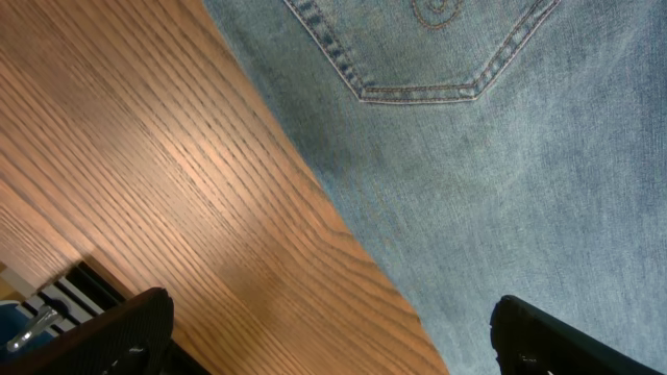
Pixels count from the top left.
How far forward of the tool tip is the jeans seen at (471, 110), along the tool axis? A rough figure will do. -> 13 centimetres in the pointing direction.
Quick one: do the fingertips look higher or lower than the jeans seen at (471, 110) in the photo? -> The fingertips are lower in the photo.
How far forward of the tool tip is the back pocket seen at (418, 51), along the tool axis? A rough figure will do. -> 13 centimetres in the pointing direction.
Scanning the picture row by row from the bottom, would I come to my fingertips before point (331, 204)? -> Yes.
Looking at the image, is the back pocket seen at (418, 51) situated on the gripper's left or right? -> Hmm, right.
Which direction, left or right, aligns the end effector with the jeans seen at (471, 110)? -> Looks like right.
